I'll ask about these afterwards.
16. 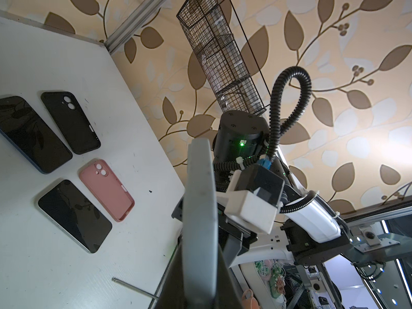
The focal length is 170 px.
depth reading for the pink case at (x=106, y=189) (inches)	16.7
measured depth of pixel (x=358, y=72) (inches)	22.3
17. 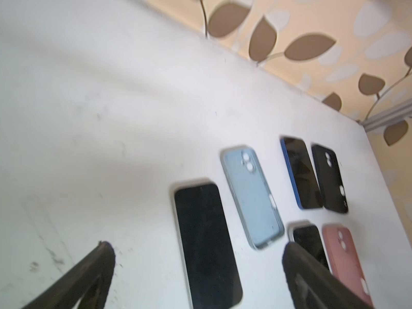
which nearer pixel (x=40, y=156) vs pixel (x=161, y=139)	pixel (x=40, y=156)
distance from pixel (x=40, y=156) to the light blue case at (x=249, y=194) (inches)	11.2
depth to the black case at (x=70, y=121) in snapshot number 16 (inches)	16.0
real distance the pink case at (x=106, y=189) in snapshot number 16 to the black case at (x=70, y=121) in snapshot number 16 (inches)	7.0
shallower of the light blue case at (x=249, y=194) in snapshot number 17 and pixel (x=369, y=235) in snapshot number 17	light blue case at (x=249, y=194) in snapshot number 17
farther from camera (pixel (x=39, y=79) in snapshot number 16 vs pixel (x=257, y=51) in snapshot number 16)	pixel (x=257, y=51) in snapshot number 16
